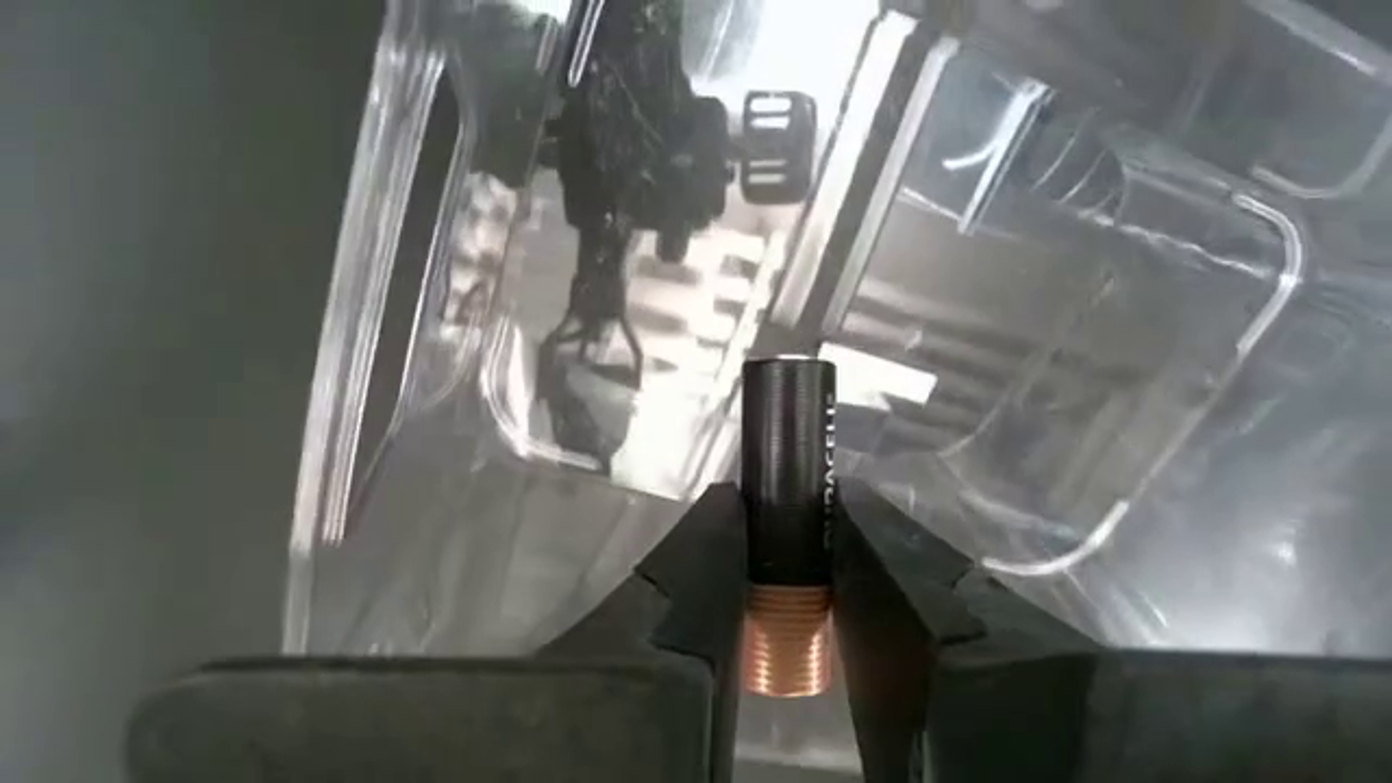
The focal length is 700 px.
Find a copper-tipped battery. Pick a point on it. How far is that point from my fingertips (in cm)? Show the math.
Where the fingertips would meet: at (773, 513), depth ≈ 10.9 cm
Copper-tipped battery: at (790, 381), depth ≈ 9.4 cm
Forward = object depth − fingertip depth = 9.4 − 10.9 = -1.5 cm
Right of the fingertips ≈ 0.1 cm
Down from the fingertips ≈ -2.0 cm
Straight-line distance = √(forward² + right² + down²) = √((-1.5)² + 0.1² + (-2.0)²) = 2.5 cm
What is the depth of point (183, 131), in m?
0.167
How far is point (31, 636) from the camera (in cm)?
24.2
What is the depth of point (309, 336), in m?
0.197
